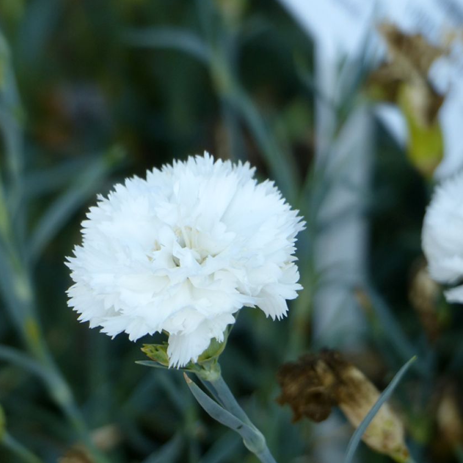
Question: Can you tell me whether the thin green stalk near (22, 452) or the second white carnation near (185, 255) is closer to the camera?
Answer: The second white carnation.

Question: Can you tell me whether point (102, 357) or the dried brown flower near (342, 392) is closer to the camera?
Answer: The dried brown flower near (342, 392).

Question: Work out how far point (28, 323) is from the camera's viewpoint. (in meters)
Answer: About 0.254 meters.

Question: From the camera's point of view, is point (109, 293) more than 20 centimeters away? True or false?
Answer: False.

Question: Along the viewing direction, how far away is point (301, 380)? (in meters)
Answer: About 0.194 meters.

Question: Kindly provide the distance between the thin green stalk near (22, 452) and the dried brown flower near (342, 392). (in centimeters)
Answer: About 7.2 centimeters.

